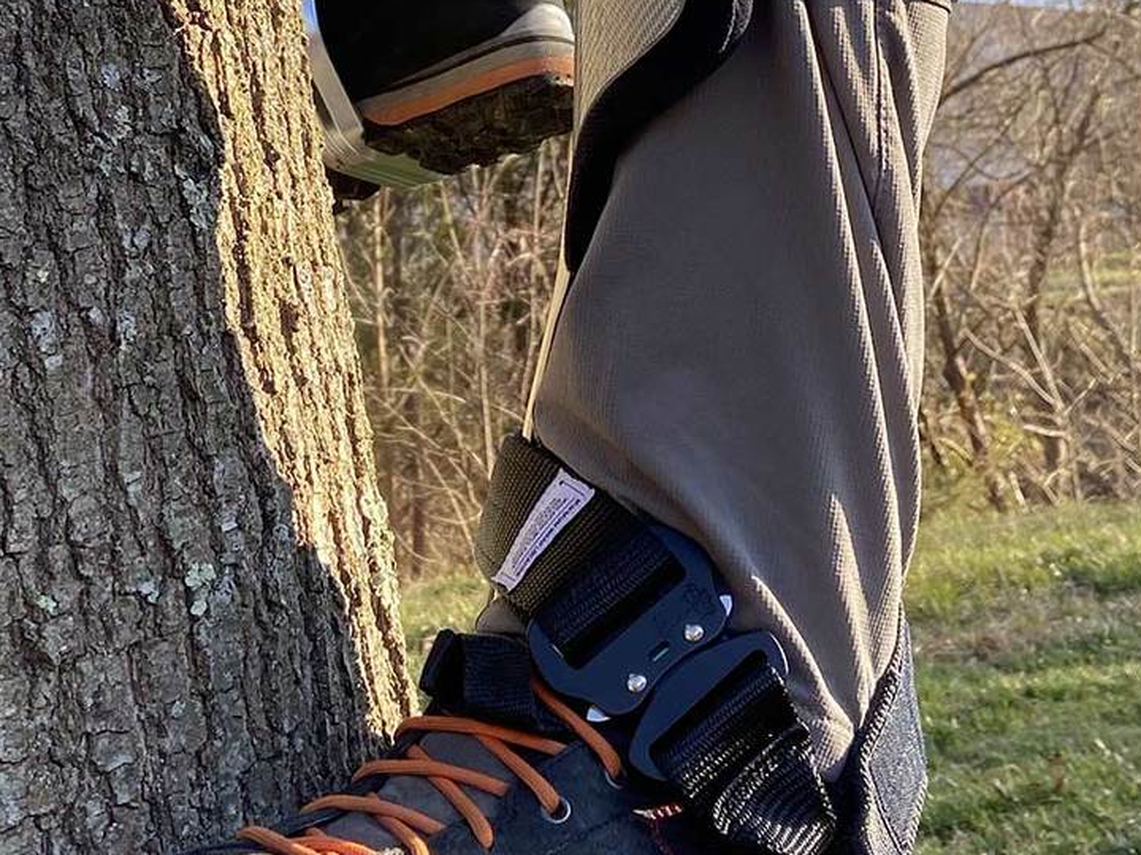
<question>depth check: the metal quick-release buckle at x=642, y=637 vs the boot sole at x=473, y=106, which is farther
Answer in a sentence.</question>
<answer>It's the boot sole.</answer>
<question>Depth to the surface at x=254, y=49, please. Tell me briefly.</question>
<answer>Maybe 36.6 inches.</answer>
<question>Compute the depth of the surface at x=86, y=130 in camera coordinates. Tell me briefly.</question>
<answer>Somewhere near 33.4 inches.</answer>
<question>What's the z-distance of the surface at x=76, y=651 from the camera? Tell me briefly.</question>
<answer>Roughly 32.1 inches.</answer>
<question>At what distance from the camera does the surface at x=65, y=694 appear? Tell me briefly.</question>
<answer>About 31.9 inches from the camera.</answer>
